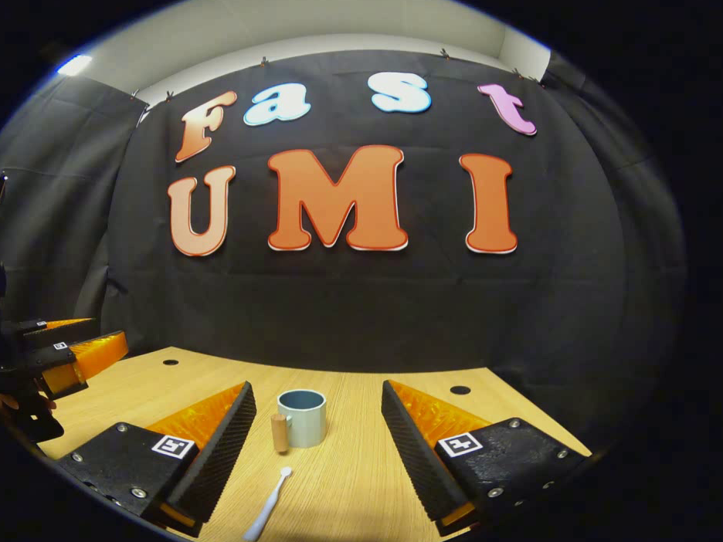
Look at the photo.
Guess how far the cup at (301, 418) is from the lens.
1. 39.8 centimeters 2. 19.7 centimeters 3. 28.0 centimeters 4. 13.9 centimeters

3

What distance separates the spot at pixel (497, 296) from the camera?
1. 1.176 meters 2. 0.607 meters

2

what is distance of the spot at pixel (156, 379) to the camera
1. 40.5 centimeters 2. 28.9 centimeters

1

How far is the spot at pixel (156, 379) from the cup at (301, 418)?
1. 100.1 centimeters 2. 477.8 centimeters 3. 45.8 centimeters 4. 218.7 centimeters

3

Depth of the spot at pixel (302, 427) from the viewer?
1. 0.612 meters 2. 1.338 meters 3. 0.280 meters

3

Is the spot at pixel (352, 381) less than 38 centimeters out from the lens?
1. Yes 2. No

2

